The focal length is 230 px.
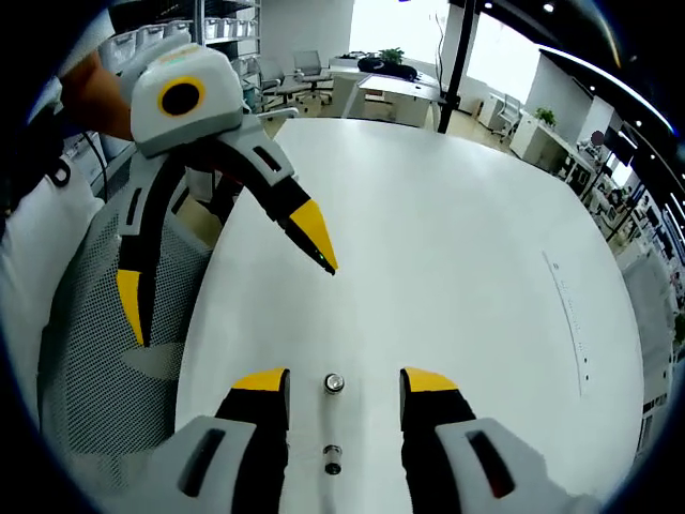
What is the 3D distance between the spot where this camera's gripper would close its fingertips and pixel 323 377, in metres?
0.09

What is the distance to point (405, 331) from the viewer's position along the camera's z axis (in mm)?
231

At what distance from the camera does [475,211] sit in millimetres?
358

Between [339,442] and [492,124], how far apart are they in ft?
15.97

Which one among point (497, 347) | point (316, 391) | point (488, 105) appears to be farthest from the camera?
point (488, 105)

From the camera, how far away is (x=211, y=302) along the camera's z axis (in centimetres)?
23.1

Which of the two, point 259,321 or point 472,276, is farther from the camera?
point 472,276

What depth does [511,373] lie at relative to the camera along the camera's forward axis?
200 mm

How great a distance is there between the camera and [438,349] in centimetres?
22.0

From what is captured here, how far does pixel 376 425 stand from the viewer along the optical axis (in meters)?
0.17

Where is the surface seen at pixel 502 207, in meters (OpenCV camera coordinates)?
(0.326, -0.122, 0.380)

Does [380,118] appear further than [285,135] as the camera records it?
Yes

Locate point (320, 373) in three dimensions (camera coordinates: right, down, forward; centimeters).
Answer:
(-2.5, 10.4, 20.1)

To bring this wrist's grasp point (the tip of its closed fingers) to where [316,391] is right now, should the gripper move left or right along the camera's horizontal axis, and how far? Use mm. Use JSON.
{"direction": "left", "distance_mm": 32}

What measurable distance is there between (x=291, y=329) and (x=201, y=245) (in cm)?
18.0

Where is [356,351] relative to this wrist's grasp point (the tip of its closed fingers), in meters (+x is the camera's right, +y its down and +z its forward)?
(0.007, 0.025, 0.091)

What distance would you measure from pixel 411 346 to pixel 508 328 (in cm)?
14.6

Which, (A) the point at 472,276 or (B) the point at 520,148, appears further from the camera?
(B) the point at 520,148

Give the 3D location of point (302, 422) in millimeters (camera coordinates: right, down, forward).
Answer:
(-41, 146, 172)

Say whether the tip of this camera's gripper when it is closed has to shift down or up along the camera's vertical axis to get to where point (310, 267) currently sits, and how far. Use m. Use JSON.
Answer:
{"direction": "up", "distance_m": 0.060}

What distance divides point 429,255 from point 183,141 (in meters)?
0.30

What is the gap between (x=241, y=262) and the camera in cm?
26.5

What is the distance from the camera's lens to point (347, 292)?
0.829 ft

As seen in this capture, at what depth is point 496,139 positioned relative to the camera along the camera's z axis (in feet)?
9.33

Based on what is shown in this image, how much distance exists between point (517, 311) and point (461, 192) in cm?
25.1

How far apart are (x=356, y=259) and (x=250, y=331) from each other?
0.495 ft

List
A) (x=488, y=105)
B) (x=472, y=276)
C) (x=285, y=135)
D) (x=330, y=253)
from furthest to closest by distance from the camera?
(x=488, y=105) > (x=285, y=135) > (x=472, y=276) > (x=330, y=253)
